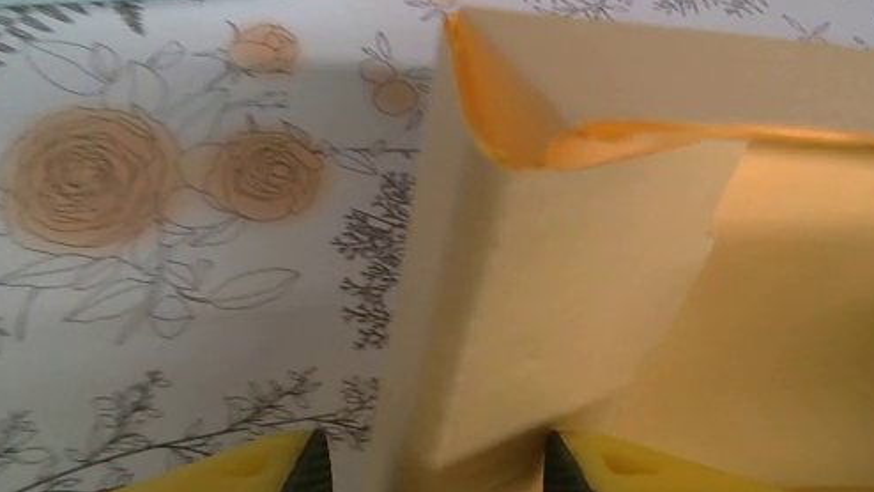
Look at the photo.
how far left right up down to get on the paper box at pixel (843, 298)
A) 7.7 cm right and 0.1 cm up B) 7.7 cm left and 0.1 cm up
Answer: A) 7.7 cm right and 0.1 cm up
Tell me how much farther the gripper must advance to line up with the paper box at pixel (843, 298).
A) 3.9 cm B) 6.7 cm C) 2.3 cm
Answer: A) 3.9 cm
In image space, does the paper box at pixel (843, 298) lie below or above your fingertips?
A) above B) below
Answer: A) above
